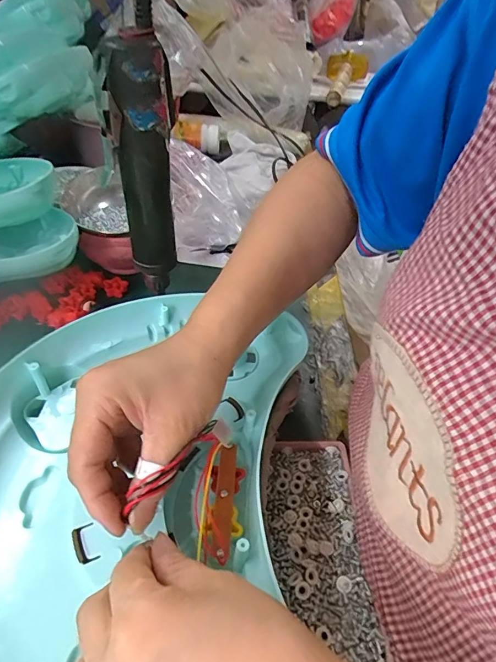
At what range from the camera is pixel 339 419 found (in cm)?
38.3

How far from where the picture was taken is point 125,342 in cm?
35.9

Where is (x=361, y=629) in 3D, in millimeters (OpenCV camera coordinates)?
(69, 182, 253)

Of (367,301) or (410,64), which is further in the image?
(367,301)

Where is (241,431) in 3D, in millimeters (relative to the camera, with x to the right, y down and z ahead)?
(-5, 75, 314)

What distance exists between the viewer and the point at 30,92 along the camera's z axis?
0.466 m

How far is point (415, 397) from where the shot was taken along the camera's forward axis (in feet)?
0.657

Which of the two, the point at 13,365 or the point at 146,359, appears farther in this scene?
the point at 13,365

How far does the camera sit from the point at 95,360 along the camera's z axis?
0.348 meters

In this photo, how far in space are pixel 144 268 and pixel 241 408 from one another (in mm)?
171

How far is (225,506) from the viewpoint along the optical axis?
0.274m

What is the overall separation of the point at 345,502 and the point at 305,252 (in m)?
0.189

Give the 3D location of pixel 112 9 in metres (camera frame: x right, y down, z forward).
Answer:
(-0.279, -0.661, 0.900)

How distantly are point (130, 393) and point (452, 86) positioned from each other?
0.240m

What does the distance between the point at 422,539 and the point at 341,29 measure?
1.168 meters

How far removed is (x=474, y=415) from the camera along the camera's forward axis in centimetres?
16.9

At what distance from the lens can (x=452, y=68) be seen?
23.5 cm

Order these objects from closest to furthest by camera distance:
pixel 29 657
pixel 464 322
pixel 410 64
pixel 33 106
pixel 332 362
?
pixel 464 322
pixel 29 657
pixel 410 64
pixel 332 362
pixel 33 106

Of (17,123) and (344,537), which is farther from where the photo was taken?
(17,123)

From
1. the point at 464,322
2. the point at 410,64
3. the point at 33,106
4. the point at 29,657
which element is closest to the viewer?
the point at 464,322

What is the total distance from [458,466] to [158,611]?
129mm

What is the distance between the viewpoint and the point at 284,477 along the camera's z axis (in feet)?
1.084

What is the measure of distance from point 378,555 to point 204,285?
1.216 ft
